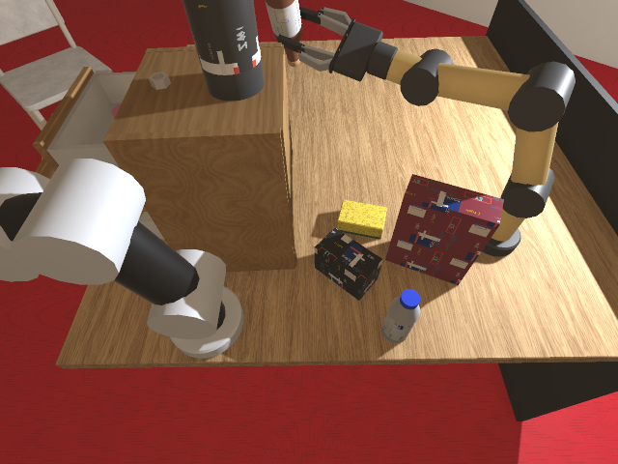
Question: Seen from the camera, which is farther off, the nut at <159, 80> or the spot at pixel <478, 308>?
Answer: The spot at pixel <478, 308>.

Question: Seen from the camera, which is farther off, the spot at pixel <349, 209> or the bottle at <402, 316>?
Answer: The spot at pixel <349, 209>.

Question: Seen from the camera, which is farther off, the spot at pixel <208, 370> or the box at <442, 228>?
Answer: The spot at pixel <208, 370>.

Question: Seen from the camera, which is farther off, the spot at pixel <22, 290> or the spot at pixel <457, 89>?
Answer: The spot at pixel <22, 290>.

